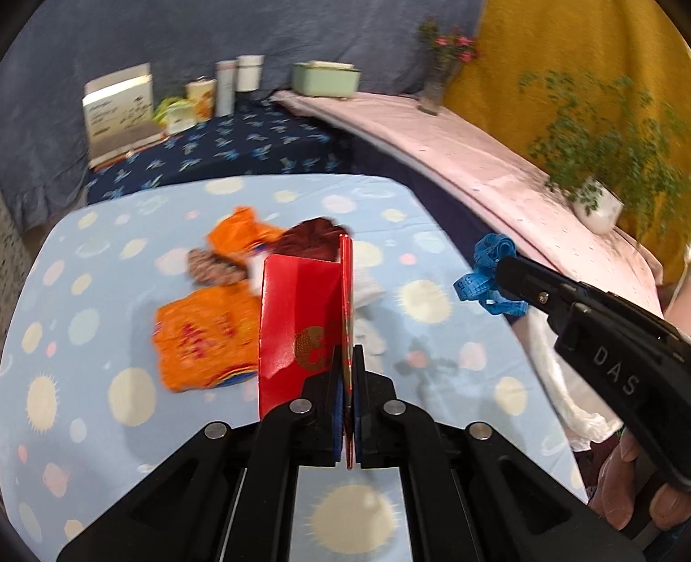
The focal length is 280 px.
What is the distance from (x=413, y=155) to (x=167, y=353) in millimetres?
546

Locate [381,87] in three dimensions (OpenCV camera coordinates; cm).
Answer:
(15.4, -83.3, 97.3)

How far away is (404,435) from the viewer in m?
0.064

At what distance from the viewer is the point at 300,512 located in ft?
0.476

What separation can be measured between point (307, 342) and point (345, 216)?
28.9 centimetres

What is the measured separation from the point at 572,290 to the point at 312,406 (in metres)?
0.117

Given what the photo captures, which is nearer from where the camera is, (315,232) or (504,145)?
(315,232)

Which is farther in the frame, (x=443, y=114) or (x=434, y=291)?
(x=443, y=114)

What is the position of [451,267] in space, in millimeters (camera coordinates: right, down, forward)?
(142, -18, 350)

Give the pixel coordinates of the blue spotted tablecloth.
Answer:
[101,392]

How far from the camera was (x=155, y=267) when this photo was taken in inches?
10.18

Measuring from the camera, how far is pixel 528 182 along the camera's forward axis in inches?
24.34

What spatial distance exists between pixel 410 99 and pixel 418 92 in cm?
10.7

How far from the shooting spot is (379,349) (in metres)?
0.251

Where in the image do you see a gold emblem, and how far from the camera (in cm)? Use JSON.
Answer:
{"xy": [307, 349], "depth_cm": 11.4}

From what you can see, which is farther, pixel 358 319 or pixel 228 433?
pixel 358 319

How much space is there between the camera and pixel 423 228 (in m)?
0.397

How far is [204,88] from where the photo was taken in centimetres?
57.2

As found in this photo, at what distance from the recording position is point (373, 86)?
951 millimetres
